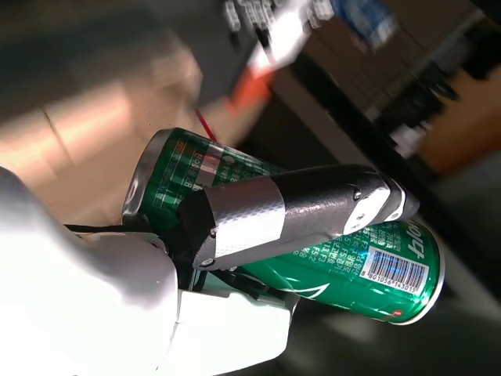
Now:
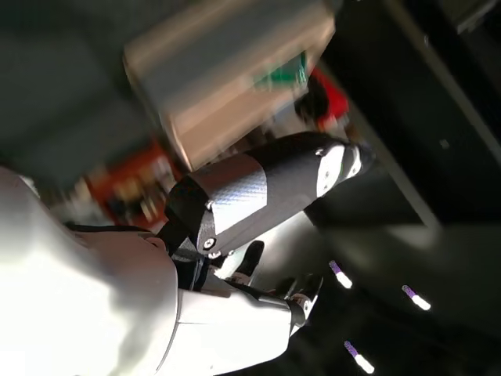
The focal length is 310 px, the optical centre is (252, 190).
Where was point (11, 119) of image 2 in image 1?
out of view
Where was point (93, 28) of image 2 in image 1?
out of view
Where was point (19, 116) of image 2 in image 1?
out of view
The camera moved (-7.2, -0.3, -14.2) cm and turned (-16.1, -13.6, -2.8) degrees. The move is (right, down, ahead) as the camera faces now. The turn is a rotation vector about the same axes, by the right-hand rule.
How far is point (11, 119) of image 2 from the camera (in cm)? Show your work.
Match in image 1: out of view, so can't triangulate
Estimated depth ≈ 27.8 cm
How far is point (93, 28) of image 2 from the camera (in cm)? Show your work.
Match in image 1: out of view, so can't triangulate
Estimated depth ≈ 24.7 cm
